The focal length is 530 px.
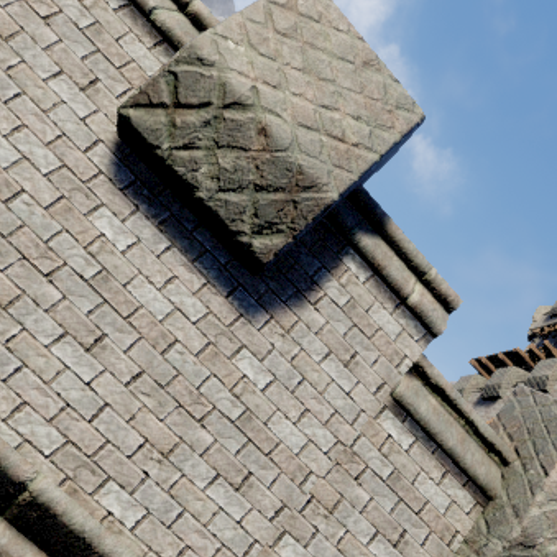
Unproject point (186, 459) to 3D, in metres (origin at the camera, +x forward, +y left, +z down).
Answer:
(3.43, 0.59, 1.20)

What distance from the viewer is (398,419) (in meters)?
3.97

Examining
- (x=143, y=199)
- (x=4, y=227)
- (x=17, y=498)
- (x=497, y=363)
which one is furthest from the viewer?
(x=497, y=363)

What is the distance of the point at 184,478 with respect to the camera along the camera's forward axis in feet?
11.1

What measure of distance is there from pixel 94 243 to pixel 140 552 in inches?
78.6

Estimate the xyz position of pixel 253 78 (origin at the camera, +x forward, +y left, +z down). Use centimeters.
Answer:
(380, 13, -130)

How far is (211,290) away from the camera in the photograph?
3.82m

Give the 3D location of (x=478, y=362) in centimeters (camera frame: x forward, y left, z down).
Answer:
(3959, -1597, 670)

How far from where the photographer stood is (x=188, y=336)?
3678 millimetres

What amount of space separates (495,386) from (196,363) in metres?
23.6

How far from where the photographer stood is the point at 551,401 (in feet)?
14.6

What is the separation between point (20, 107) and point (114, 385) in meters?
1.89

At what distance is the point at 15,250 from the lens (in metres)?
3.55

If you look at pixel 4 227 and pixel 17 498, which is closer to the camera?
pixel 17 498

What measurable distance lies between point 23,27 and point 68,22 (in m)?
0.28

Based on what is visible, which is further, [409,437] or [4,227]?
[409,437]

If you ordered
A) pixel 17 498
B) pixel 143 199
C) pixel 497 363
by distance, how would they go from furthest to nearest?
pixel 497 363, pixel 143 199, pixel 17 498

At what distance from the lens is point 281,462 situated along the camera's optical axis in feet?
11.8

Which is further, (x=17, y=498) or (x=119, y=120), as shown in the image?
(x=119, y=120)

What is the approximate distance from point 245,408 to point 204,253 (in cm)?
113

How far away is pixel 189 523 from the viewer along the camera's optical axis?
3.31 meters

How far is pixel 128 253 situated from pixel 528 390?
3.92 m

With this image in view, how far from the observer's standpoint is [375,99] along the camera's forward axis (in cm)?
407
